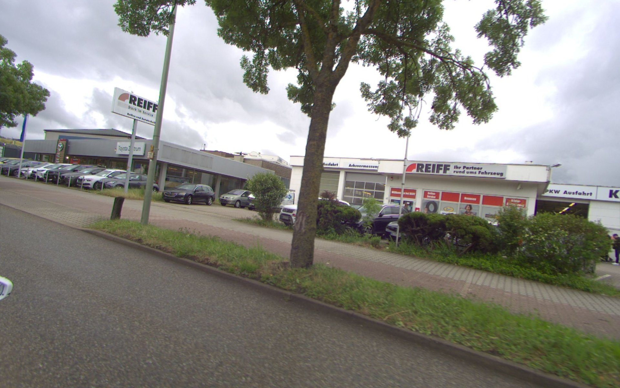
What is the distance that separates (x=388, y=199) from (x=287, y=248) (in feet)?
51.0

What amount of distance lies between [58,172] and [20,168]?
4.79 m

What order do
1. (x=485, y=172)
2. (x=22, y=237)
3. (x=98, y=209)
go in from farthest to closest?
(x=485, y=172), (x=98, y=209), (x=22, y=237)

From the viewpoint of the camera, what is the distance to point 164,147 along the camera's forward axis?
25465mm

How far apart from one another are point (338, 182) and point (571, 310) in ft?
78.8

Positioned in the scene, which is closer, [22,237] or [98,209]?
[22,237]

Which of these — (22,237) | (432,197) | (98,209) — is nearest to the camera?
(22,237)

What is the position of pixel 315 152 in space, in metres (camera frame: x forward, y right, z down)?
(5.51, 0.06, -0.84)

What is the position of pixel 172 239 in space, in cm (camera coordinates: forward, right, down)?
(715, -311, 79)

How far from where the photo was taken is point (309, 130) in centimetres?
562

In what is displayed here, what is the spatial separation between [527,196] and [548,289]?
1281 centimetres

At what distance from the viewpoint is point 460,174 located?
64.1 ft

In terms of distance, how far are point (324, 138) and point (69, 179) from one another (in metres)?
24.2

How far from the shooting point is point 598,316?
5783mm

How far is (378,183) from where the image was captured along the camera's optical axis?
89.8 feet

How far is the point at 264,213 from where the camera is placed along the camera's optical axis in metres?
14.1

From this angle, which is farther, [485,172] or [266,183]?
[485,172]

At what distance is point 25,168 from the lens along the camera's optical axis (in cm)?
2742

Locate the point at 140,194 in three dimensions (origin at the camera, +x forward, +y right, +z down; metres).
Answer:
(20.75, -11.10, -0.51)

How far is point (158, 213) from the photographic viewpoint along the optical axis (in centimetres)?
1354

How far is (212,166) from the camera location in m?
29.5

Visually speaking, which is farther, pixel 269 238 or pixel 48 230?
pixel 269 238

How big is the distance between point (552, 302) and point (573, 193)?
20039mm
